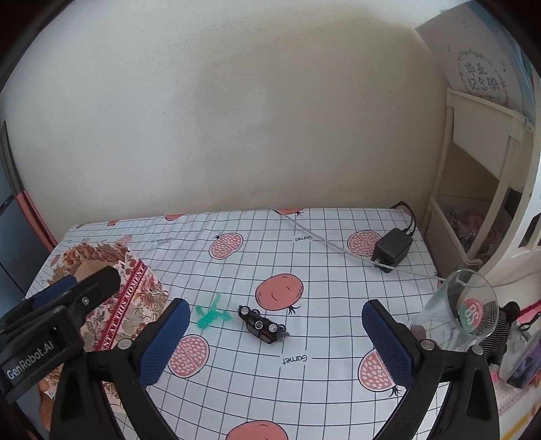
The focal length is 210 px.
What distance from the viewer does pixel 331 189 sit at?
18.17 inches

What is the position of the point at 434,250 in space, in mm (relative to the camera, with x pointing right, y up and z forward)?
(391, -29, 394)

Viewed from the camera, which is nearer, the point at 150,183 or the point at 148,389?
the point at 148,389

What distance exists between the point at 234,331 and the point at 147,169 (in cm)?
49.2

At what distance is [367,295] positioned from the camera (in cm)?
27.1

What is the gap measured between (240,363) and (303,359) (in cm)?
7.9

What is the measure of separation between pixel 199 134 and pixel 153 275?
319 mm

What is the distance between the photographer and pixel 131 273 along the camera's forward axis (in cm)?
23.6

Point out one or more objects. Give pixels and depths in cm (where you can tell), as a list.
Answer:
- overturned black toy car (262, 325): 23.3 cm
- black power adapter (392, 248): 27.8 cm
- tilted clear glass (463, 310)

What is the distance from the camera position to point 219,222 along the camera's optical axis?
440 mm

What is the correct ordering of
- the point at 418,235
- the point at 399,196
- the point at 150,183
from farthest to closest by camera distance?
the point at 150,183
the point at 399,196
the point at 418,235

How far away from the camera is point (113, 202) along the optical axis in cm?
58.0

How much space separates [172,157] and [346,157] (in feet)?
1.368

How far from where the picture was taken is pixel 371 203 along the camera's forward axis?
467 mm

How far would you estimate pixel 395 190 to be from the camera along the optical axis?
0.429 metres

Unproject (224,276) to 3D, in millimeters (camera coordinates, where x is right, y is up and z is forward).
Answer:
(-83, -62, 332)

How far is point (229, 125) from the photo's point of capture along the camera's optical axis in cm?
38.9

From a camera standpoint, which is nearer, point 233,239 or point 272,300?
point 272,300
